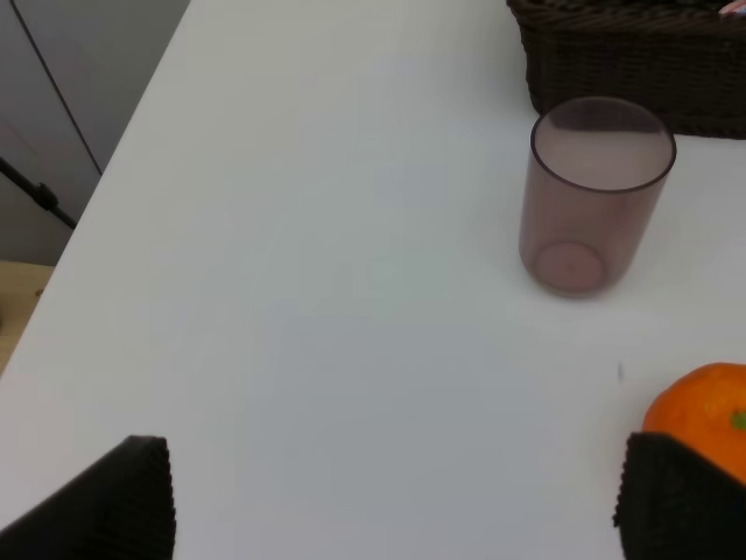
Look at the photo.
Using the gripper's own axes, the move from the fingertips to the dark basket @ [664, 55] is 6.6 in right, 1.4 in up and 13.4 in forward.
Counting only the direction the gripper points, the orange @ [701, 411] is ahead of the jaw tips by 6.6 in.
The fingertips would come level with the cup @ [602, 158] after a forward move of 11.2 in.
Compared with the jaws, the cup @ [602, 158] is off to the right.
